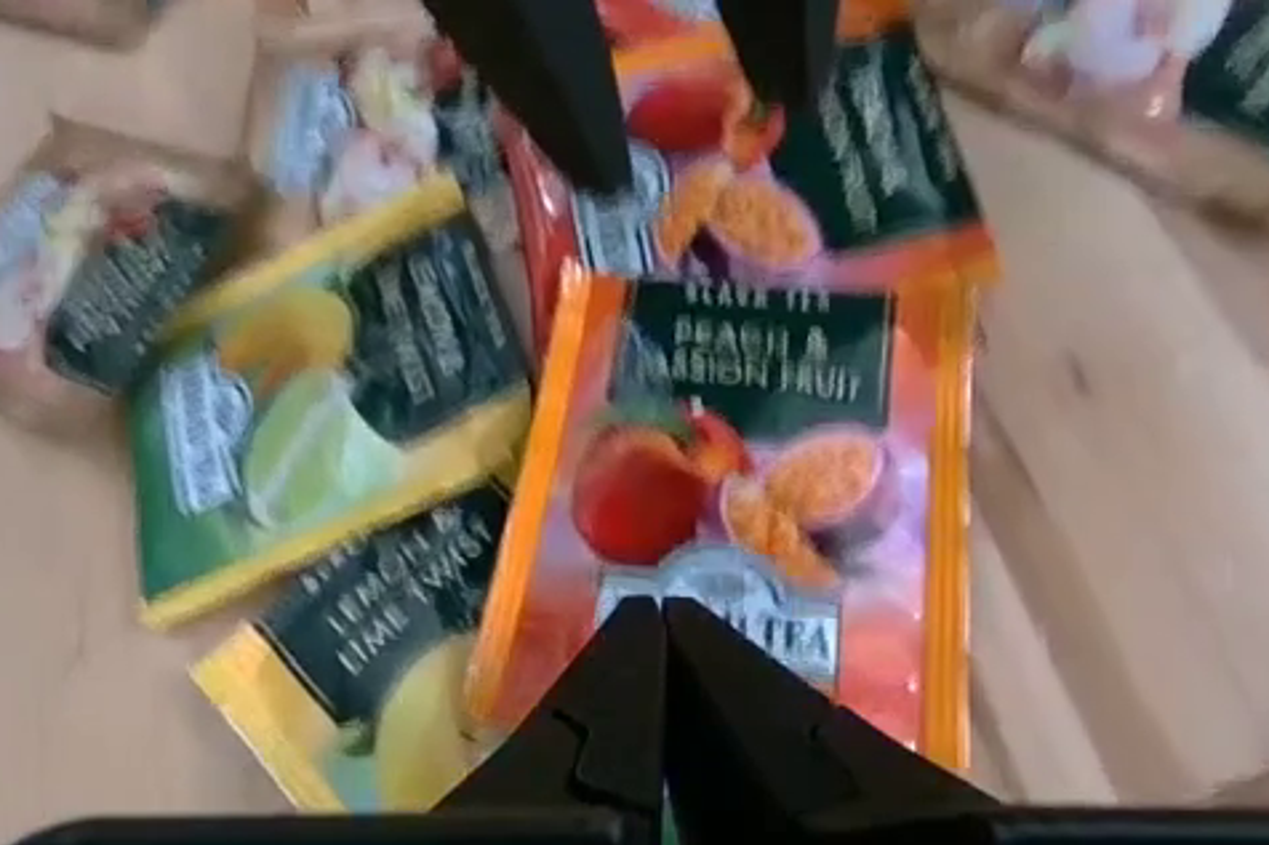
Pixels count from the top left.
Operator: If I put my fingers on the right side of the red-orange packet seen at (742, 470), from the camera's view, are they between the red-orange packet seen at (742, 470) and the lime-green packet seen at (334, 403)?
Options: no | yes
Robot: no
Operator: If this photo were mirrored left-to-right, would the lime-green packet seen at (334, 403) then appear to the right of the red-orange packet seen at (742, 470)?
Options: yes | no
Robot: yes
